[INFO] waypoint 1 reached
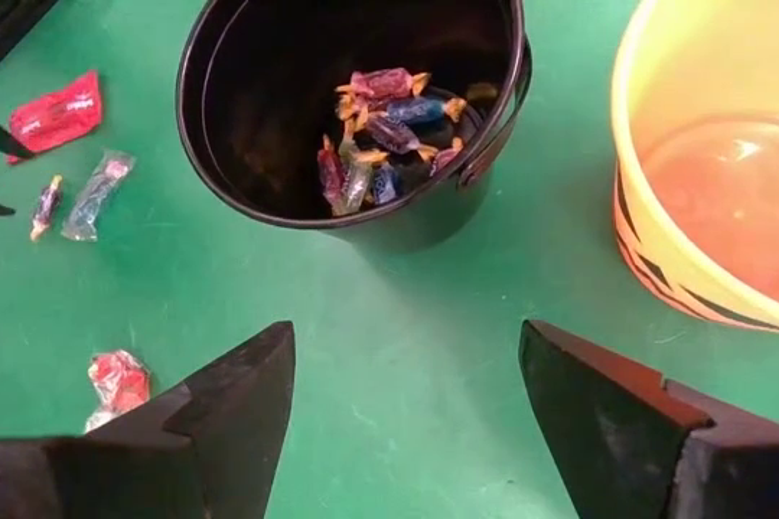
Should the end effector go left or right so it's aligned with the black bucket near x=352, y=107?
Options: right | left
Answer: left
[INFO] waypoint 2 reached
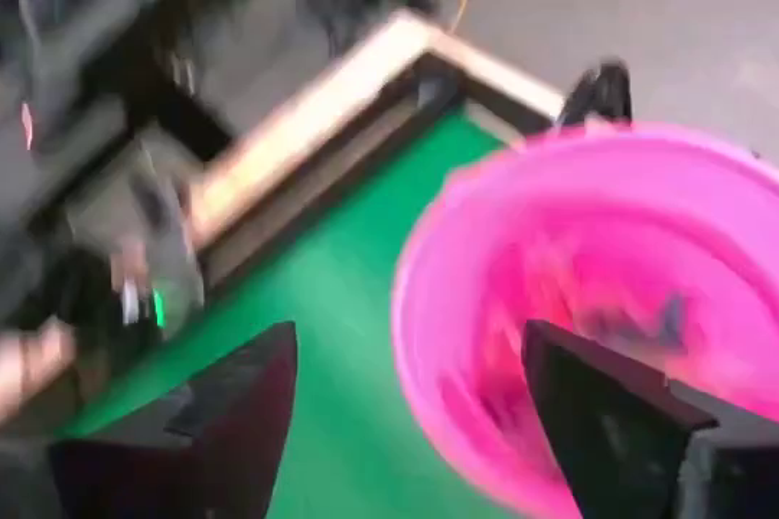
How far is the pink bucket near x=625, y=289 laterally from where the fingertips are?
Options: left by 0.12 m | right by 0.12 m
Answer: right by 0.12 m
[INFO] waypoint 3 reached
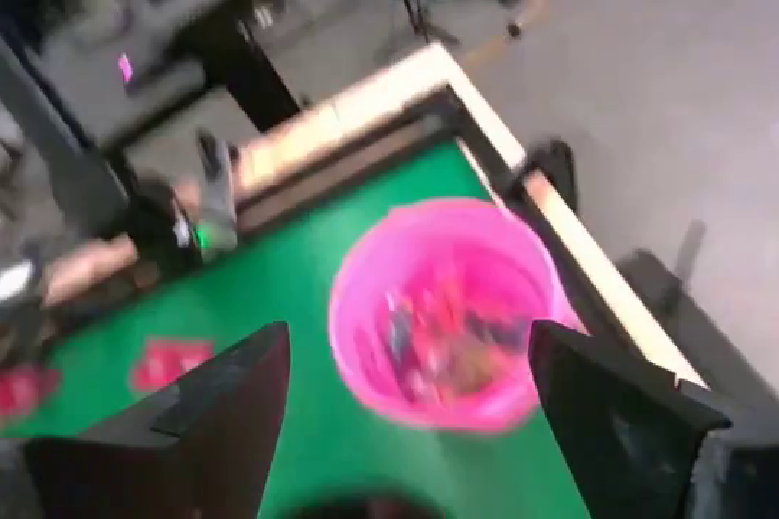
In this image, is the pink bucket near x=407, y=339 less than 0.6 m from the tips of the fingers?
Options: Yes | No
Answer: Yes
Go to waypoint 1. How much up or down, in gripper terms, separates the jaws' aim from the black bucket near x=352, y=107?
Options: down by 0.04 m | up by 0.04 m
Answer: up by 0.04 m
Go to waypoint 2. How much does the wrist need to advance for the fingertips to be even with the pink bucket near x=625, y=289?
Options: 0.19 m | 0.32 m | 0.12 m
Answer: 0.12 m
